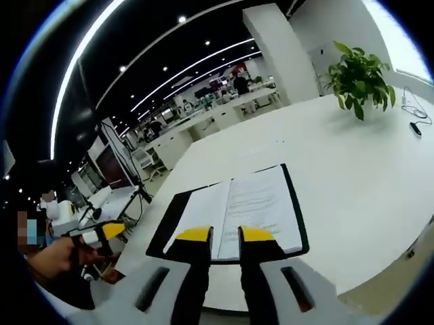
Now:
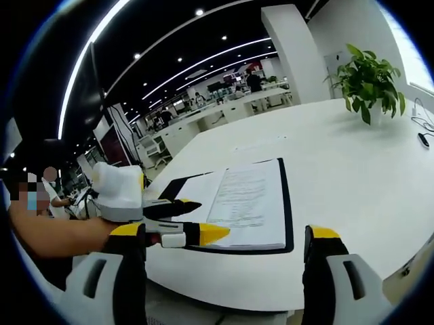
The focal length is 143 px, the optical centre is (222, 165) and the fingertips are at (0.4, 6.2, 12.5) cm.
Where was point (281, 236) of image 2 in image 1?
[297, 240]
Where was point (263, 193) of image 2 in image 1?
[273, 201]
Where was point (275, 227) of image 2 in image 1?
[290, 232]
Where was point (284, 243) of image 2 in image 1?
[301, 246]
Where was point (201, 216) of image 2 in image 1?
[216, 230]
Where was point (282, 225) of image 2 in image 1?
[296, 230]
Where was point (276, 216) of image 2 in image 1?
[289, 222]
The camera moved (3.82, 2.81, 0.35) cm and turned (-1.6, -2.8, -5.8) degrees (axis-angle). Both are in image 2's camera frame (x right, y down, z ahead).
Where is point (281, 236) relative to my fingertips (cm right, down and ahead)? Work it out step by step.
In image 1: (297, 240)
Lens distortion: too large to triangulate
Depth by eye ≈ 22.3 cm
Right of the camera ≈ 10.8 cm
Down from the camera ≈ 13.0 cm
From the fingertips = (right, down, depth) - fingertips = (10.8, 13.0, 22.3) - (0.4, 6.2, 12.5) = (10.4, 6.8, 9.8) cm
If I closed now, would that point be between the fingertips? no
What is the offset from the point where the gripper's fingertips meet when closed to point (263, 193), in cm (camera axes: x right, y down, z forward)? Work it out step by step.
In image 1: (273, 201)
Lens distortion: too large to triangulate
Depth by eye ≈ 34.1 cm
Right of the camera ≈ 10.1 cm
Down from the camera ≈ 6.8 cm
From the fingertips = (right, down, depth) - fingertips = (10.1, 6.8, 34.1) - (0.4, 6.2, 12.5) = (9.7, 0.6, 21.6) cm
If I closed now, would that point be between the fingertips? no
